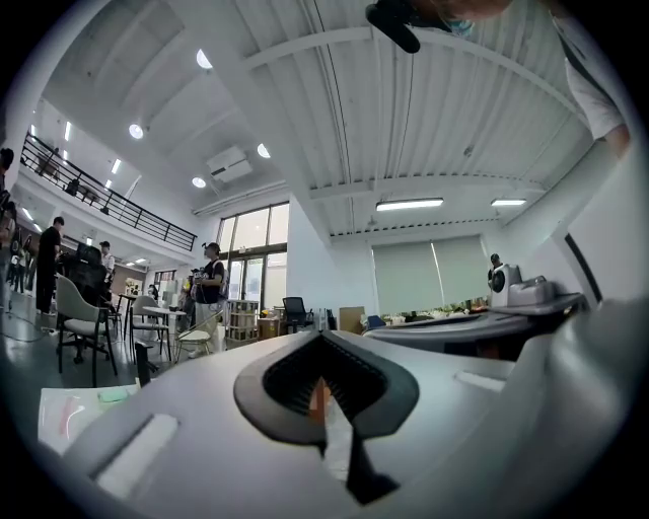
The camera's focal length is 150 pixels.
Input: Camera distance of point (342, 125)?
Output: About 136.8 centimetres from the camera.
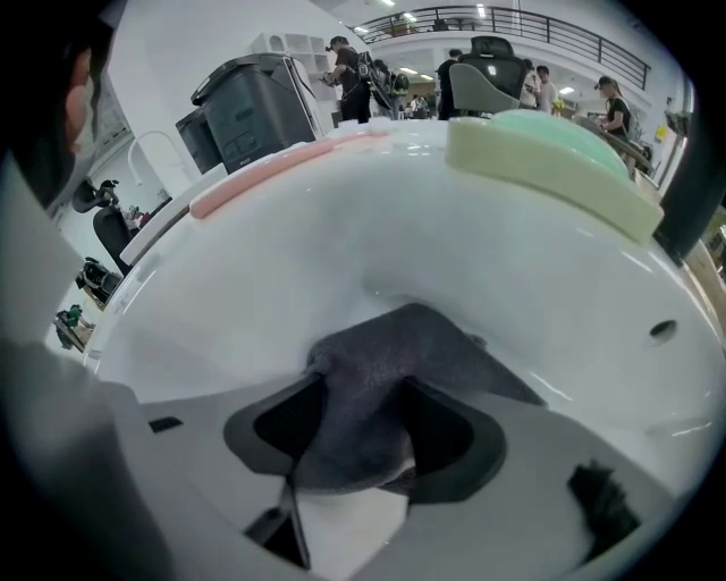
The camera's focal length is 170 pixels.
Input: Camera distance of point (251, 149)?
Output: About 70.3 centimetres from the camera.
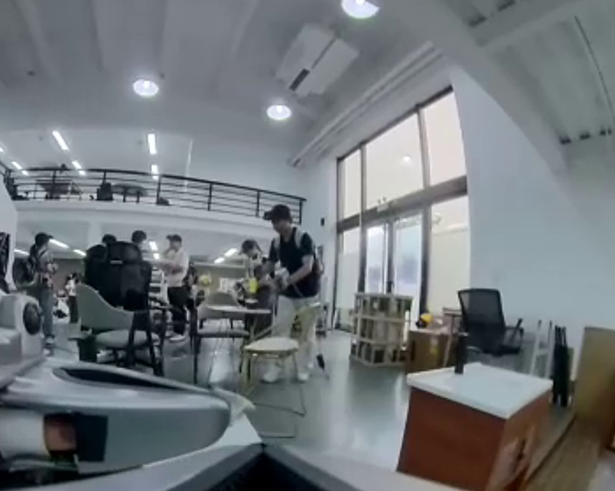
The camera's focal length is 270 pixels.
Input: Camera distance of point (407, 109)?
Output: About 510.7 centimetres from the camera.
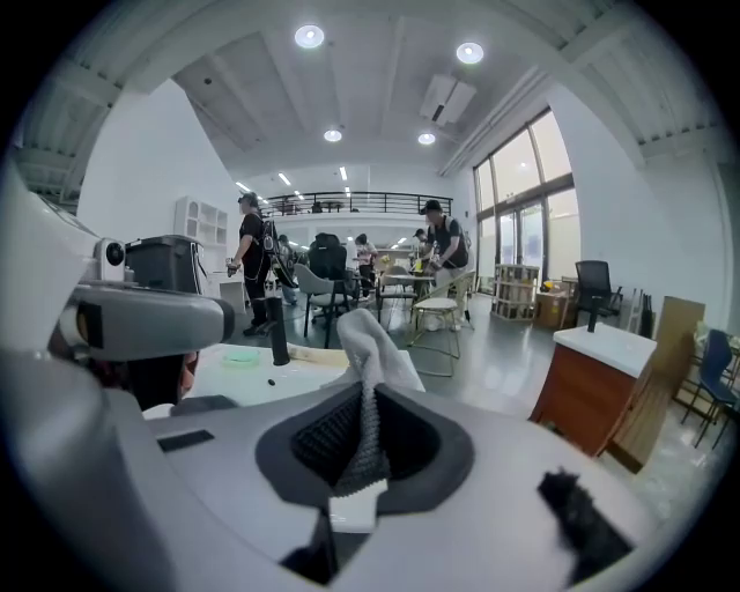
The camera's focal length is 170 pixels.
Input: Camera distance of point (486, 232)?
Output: About 461.6 centimetres from the camera.
